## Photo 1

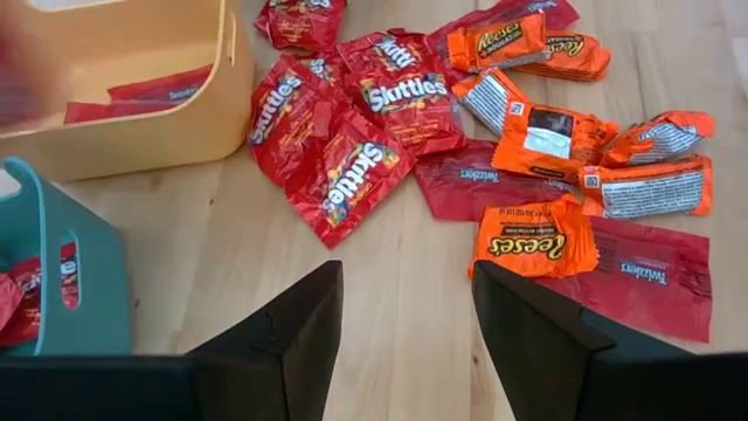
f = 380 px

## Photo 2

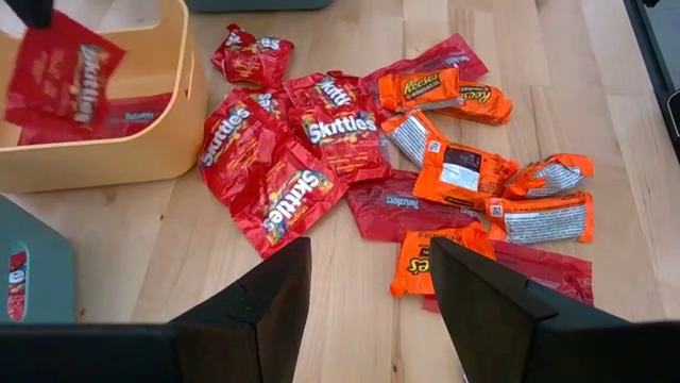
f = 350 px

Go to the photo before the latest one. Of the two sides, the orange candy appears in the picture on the right.
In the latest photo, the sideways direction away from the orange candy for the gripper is left.
